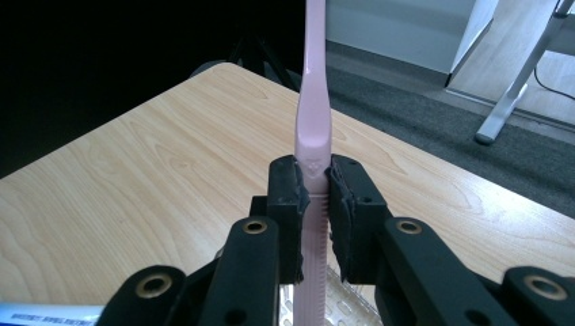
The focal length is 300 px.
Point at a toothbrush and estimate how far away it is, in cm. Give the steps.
Pixel: (313, 109)
Endpoints: (297, 162), (330, 163)
Size in the image = √((330 − 297)² + (163 − 162)²) = 33 px
Physical size ≈ 1.1 cm
Depth = focal length × physical size ÷ size in the image = 300 × 1.1 ÷ 33 = 10.0 cm
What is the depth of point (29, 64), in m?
0.672
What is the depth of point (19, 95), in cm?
67.8
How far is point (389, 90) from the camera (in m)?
1.415
